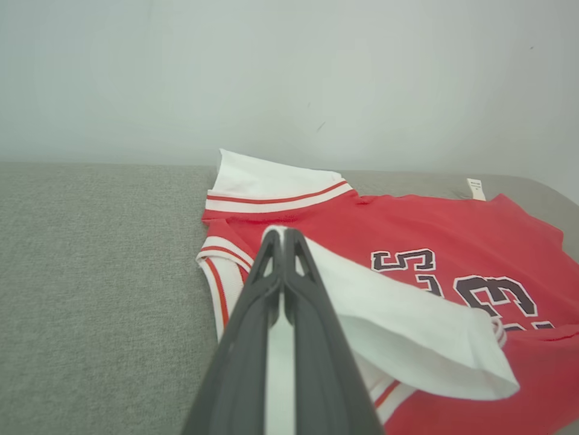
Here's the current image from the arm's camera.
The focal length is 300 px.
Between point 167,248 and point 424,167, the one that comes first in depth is point 167,248.
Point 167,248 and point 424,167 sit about 612 millimetres from each other.
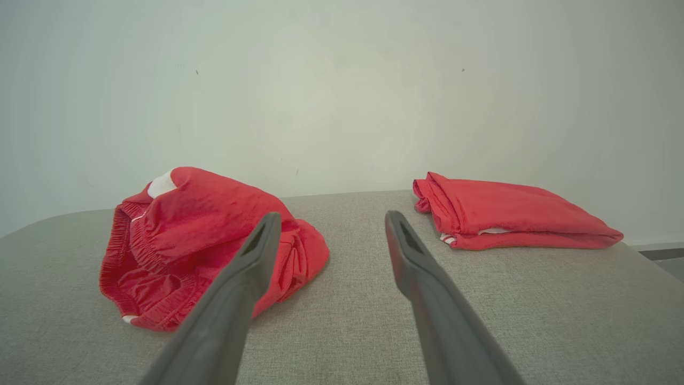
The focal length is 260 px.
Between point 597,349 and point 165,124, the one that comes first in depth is point 597,349.
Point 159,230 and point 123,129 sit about 594 millimetres from each other.
